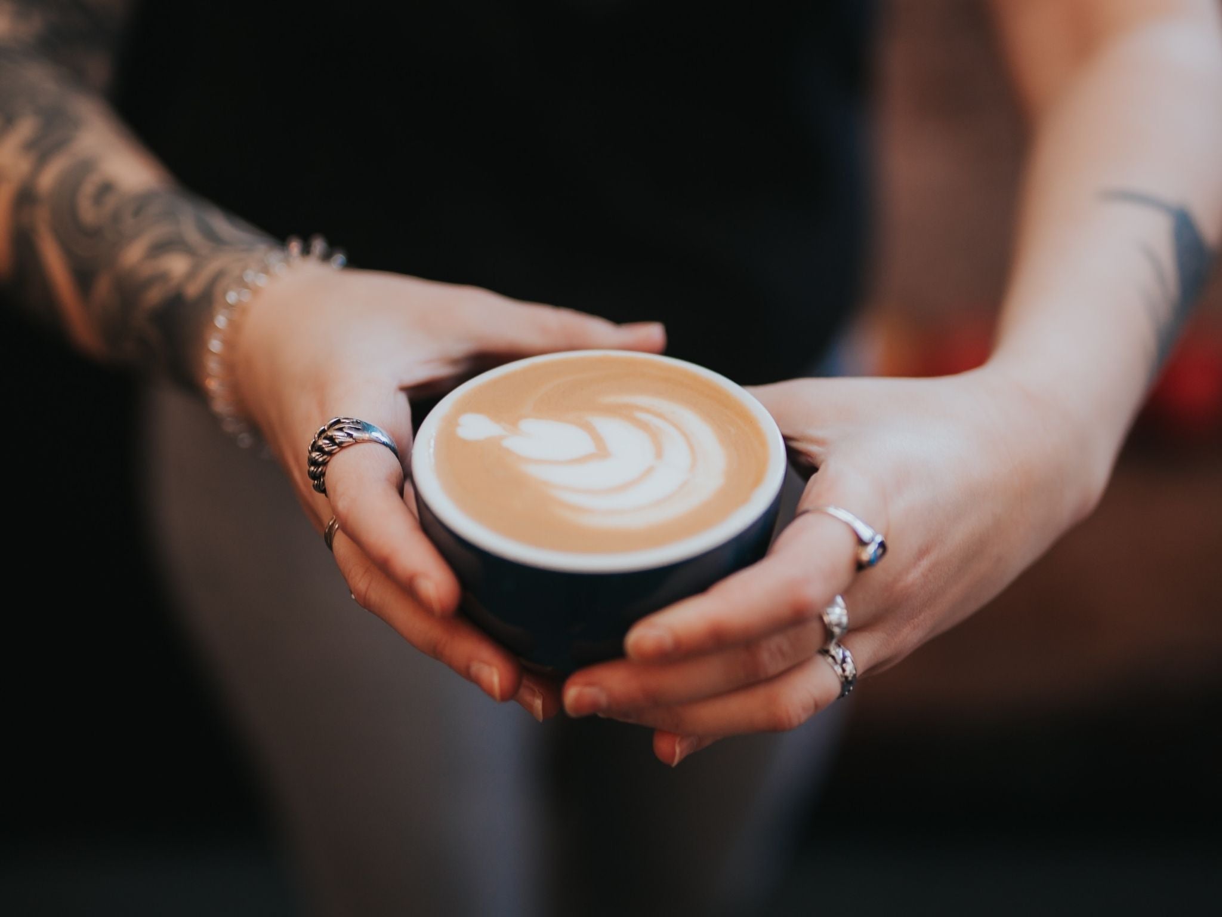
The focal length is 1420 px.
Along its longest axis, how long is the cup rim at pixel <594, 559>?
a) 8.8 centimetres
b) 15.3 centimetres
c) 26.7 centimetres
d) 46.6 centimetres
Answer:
a
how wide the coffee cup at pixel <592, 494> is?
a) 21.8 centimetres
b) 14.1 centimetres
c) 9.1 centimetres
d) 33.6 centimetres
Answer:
c
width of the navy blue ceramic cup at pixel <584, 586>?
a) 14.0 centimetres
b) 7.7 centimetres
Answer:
b
